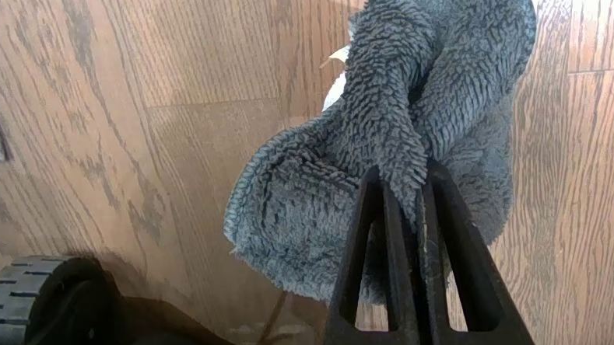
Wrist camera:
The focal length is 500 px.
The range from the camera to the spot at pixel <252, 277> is 54.6 centimeters.
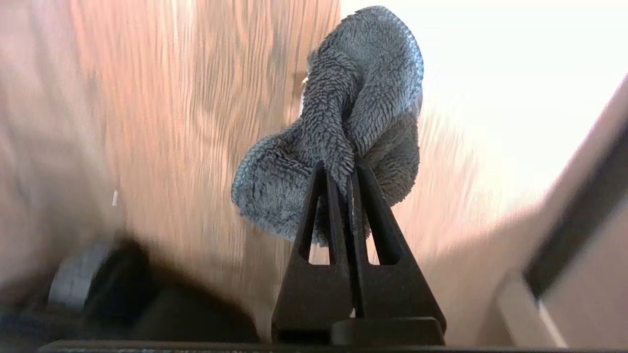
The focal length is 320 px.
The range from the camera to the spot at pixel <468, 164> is 39.4 centimeters.
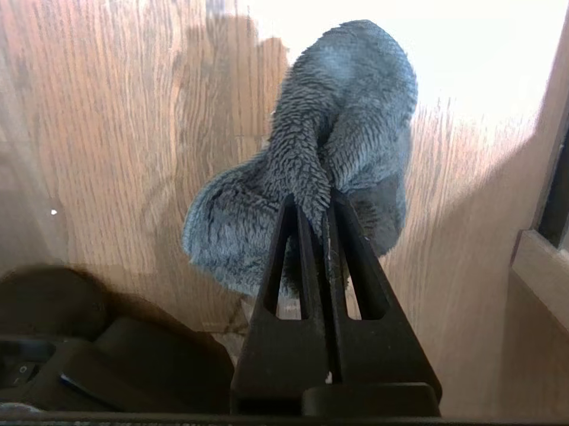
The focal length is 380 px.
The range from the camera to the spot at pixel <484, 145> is 45.9 centimeters.
